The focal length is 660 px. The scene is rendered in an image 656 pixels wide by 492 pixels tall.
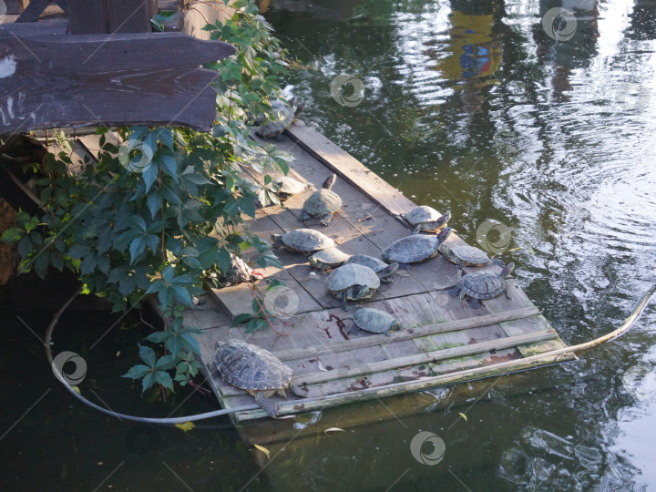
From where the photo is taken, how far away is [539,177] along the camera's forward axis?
7.00 m

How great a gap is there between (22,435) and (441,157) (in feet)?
16.9

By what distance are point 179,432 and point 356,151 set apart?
445 centimetres

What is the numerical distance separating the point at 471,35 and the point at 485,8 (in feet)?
6.35

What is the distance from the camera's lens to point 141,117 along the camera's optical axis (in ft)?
10.0

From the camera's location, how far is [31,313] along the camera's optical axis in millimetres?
5124

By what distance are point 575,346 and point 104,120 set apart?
10.8 feet

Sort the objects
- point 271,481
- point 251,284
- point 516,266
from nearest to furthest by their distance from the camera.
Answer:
point 271,481
point 251,284
point 516,266

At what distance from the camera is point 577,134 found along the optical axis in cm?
789

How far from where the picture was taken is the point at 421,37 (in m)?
11.6

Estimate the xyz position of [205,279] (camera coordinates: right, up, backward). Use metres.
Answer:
(-0.86, -0.23, -4.66)

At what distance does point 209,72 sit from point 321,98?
612cm

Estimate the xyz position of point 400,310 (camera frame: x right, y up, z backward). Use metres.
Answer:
(0.50, -0.44, -4.54)

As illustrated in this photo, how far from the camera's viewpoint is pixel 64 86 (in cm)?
292

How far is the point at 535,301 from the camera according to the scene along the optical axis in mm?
5186

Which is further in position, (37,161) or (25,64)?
(37,161)

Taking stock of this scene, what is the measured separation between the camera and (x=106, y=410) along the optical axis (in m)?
4.08

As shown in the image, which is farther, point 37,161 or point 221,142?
point 37,161

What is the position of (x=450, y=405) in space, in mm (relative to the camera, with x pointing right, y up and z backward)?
(770, -1004, -4166)

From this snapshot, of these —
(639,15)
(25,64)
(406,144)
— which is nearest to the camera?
(25,64)

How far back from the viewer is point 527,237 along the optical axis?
6.00m

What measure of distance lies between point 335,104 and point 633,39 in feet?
18.7

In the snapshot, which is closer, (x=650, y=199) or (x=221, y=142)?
(x=221, y=142)
